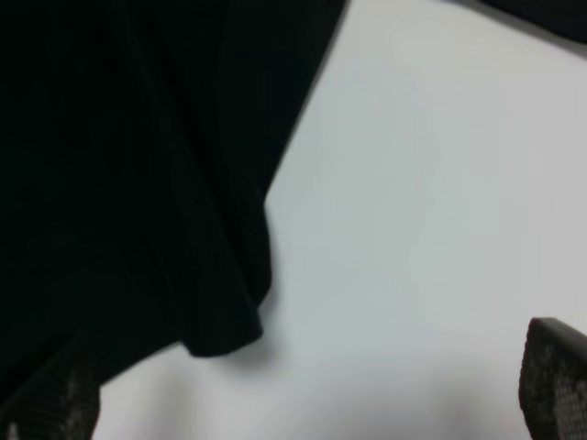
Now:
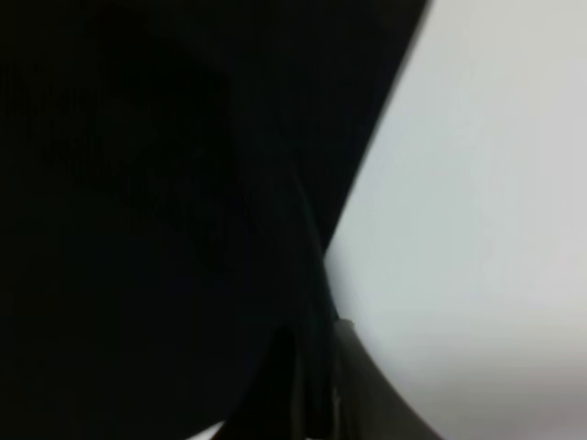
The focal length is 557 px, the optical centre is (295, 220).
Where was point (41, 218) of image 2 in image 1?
[28, 177]
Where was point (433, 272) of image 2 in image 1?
[336, 235]
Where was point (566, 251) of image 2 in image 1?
[434, 223]
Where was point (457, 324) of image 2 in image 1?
[353, 275]
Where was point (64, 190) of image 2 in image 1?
[49, 155]
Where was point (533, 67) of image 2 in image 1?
[411, 84]
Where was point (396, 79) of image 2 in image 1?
[311, 86]
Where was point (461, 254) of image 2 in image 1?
[358, 221]
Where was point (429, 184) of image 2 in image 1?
[335, 167]
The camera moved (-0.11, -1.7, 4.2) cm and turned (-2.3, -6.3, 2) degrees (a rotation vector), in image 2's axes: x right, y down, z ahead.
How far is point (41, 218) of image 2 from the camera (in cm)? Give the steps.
Same point in image 1: (28, 177)
Lens distortion: small
With the camera's turn undone = (28, 177) rotated by (2.3, 6.3, -2) degrees = (97, 165)
Parallax in x = 97 − 41 = 56 px
Pixels from centre = 97 − 295 = -198 px
Depth = (focal length × move right − pixels from centre × move ahead) ÷ parallax = (557 × (-0.11) − (-198) × 4.2) ÷ 56 = (-61.27 − (-831.6)) ÷ 56 = 770.33 ÷ 56 = 13.8 cm
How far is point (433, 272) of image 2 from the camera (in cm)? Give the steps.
Same point in image 1: (336, 235)
Lens distortion: small
With the camera's turn undone = (336, 235) rotated by (2.3, 6.3, -2) degrees = (398, 210)
Parallax in y = 210 − 272 = -62 px
Pixels from centre = 210 − 220 = -10 px
Depth = (focal length × move down − pixels from centre × move ahead) ÷ parallax = (557 × (-1.7) − (-10) × 4.2) ÷ (-62) = (-946.9 − (-42)) ÷ (-62) = -904.9 ÷ (-62) = 14.6 cm
